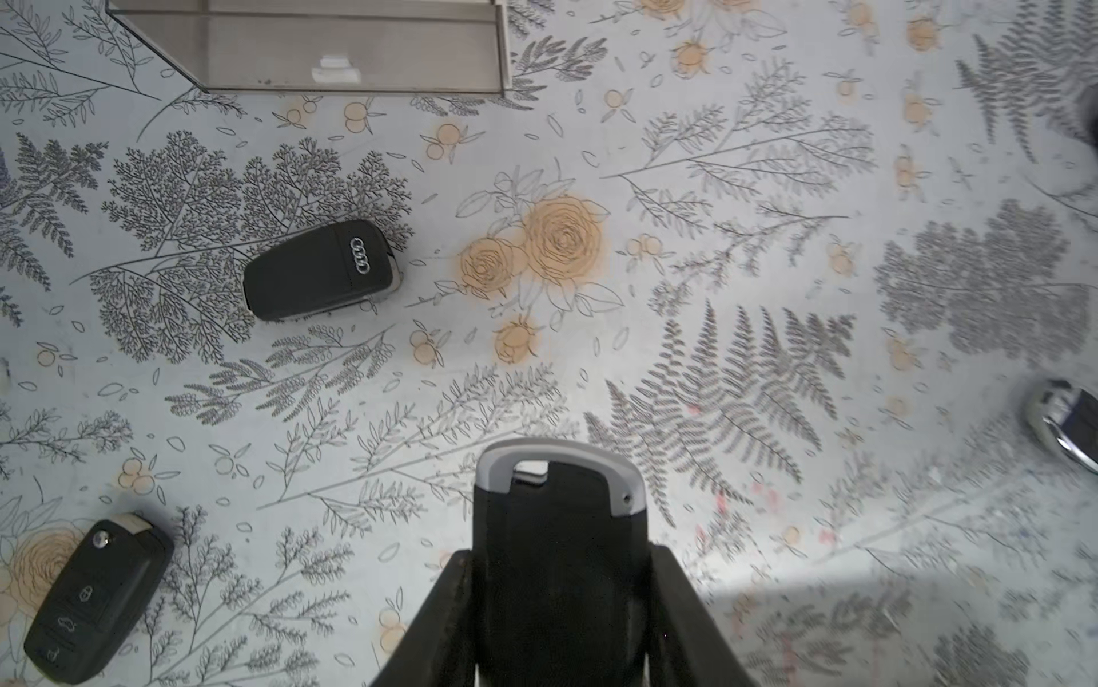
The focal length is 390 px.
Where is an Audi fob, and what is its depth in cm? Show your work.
Position in the image: (333, 268)
Opposite edges: (243, 285), (391, 254)
Size in the image = sqrt((391 - 243)^2 + (285 - 254)^2) = 151 px
Actual size ≈ 6.8 cm
Depth = focal length * actual size / size in the image = 390 * 6.8 / 151 = 17.6 cm
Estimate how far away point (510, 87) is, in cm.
20.2
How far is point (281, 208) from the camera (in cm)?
19.4
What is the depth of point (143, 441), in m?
0.185
